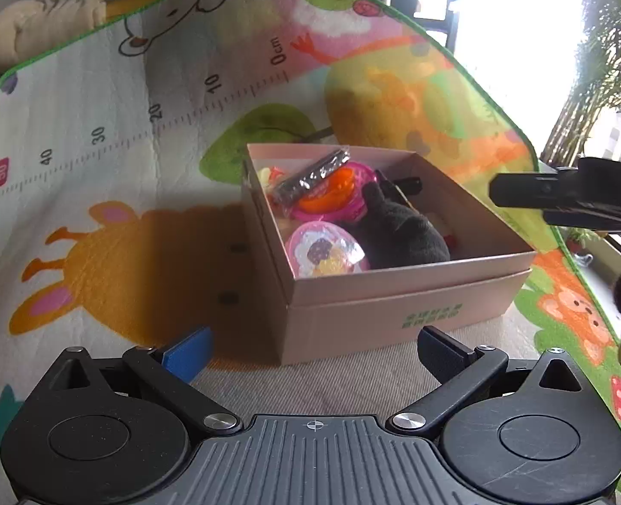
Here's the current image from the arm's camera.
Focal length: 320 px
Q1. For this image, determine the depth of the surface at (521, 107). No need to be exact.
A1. Around 201 cm.

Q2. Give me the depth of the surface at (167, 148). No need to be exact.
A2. Around 40 cm.

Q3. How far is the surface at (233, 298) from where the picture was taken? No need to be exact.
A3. Around 22 cm.

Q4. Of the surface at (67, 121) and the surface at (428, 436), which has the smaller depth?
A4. The surface at (428, 436).

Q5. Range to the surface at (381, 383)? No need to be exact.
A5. Around 18 cm.

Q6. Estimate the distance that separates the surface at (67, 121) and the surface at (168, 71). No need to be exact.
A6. Around 19 cm.

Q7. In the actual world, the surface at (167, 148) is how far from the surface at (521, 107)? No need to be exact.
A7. Around 271 cm.

